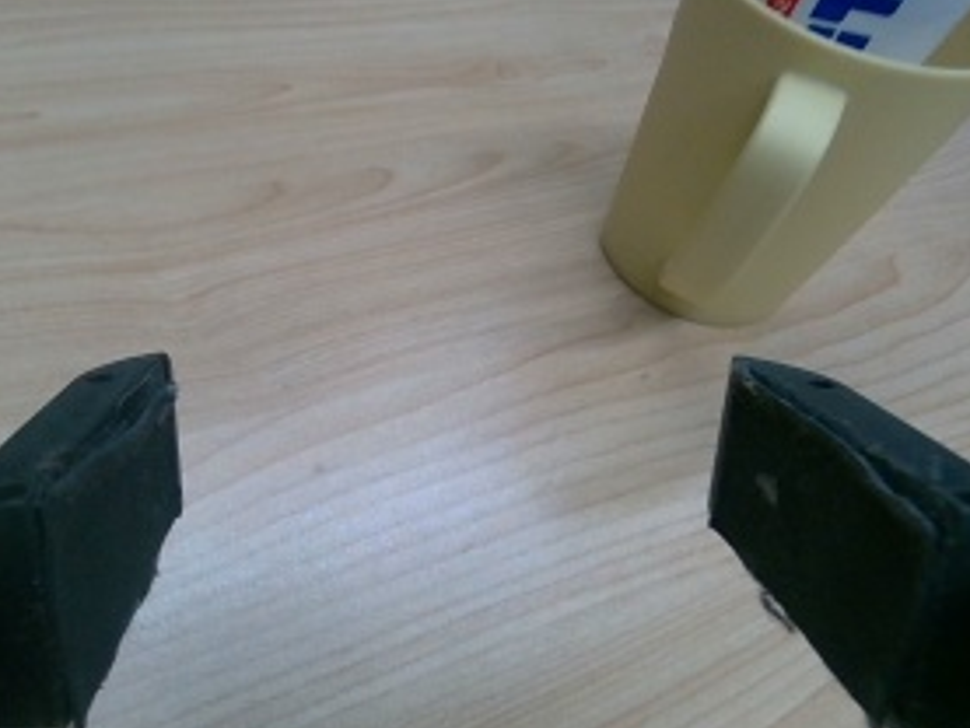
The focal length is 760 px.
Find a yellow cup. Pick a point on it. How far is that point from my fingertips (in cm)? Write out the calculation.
Where the fingertips would meet: pixel (440, 408), depth ≈ 11.4 cm
Yellow cup: pixel (793, 124), depth ≈ 18.0 cm
Ahead = object depth - fingertip depth = 18.0 - 11.4 = 6.6 cm
Right of the fingertips ≈ 9.0 cm
Down from the fingertips ≈ -6.3 cm
Total distance = √(ahead² + right² + down²) = √(6.6² + 9.0² + (-6.3)²) = 12.8 cm
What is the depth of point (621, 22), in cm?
40.3
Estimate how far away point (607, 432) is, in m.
0.23
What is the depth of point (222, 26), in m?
0.34
